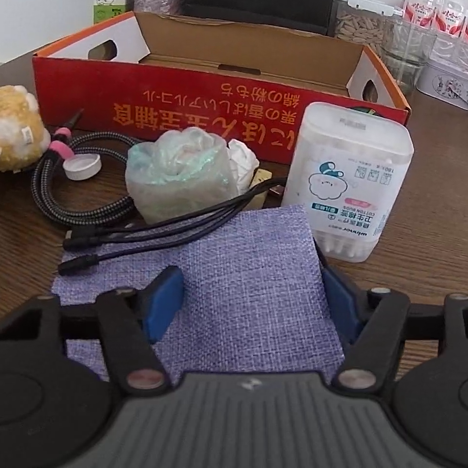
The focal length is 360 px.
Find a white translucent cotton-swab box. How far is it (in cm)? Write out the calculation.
Position in the image: (347, 178)
Edge pixels: (289, 167), (396, 198)
Apparent span = sqrt((396 - 289)**2 + (198 - 167)**2) = 111 px
True span ~ 6.3 cm
Distance from the camera = focal length * true span / apparent span = 360 * 6.3 / 111 = 20.4 cm
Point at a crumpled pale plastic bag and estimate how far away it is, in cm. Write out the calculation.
Position in the image: (180, 173)
Edge pixels: (126, 187), (229, 157)
Apparent span = sqrt((229 - 126)**2 + (187 - 157)**2) = 107 px
True span ~ 6.1 cm
Distance from the camera = focal length * true span / apparent span = 360 * 6.1 / 107 = 20.5 cm
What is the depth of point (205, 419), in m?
0.046
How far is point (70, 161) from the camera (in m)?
0.243
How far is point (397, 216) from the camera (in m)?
0.266
